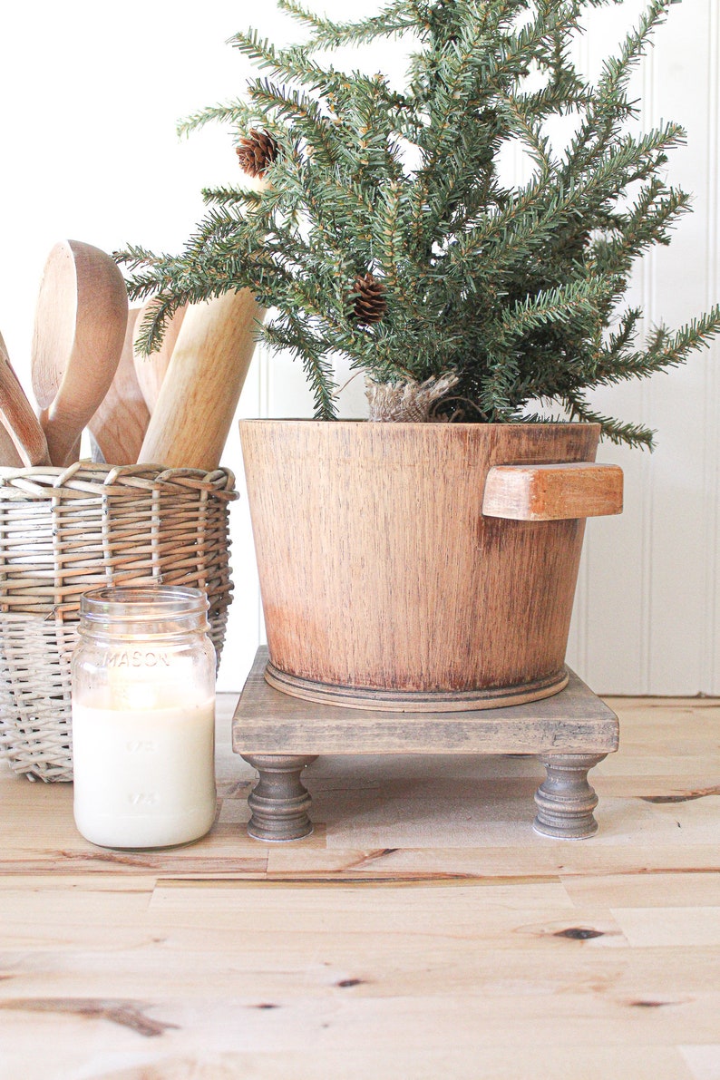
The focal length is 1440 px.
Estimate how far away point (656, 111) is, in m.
1.039
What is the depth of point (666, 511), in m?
1.066
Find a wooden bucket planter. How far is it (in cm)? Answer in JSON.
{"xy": [421, 556], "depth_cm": 76.1}
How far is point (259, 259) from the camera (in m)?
0.796
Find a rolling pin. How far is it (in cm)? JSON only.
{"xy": [203, 384], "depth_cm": 86.8}
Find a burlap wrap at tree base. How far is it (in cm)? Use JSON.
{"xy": [407, 399], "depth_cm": 78.7}
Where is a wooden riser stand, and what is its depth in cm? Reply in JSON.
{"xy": [394, 733], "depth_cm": 76.3}
